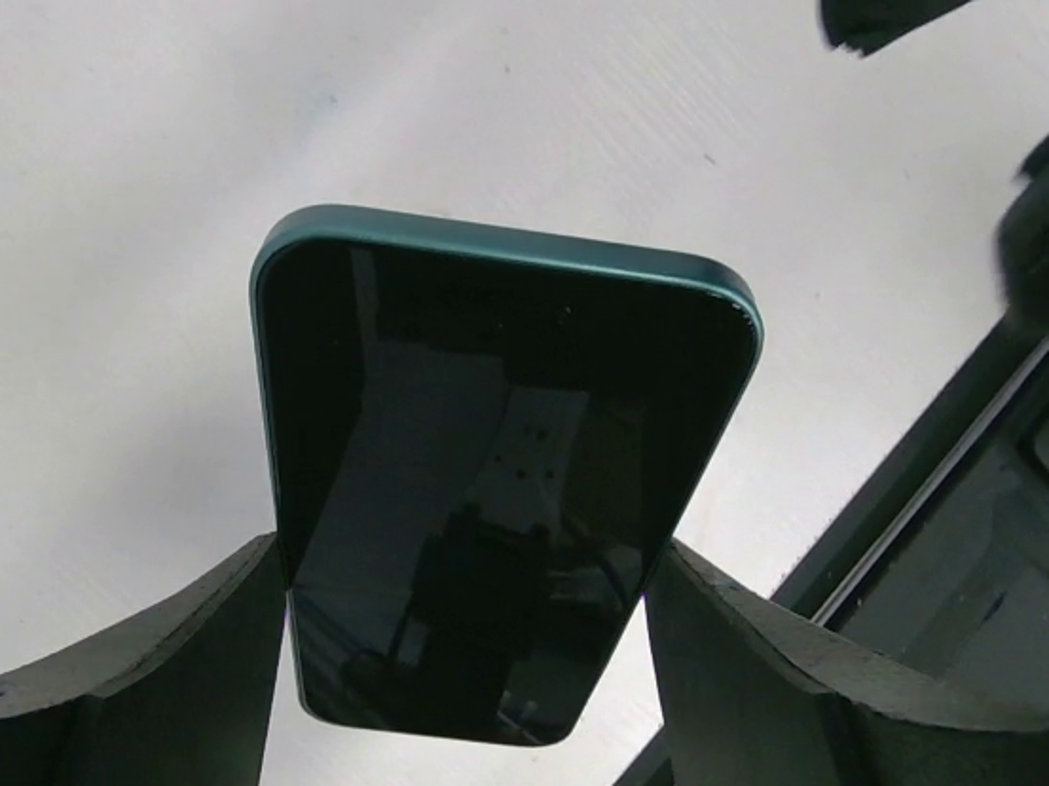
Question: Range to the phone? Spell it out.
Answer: four inches

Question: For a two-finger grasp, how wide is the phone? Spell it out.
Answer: three inches

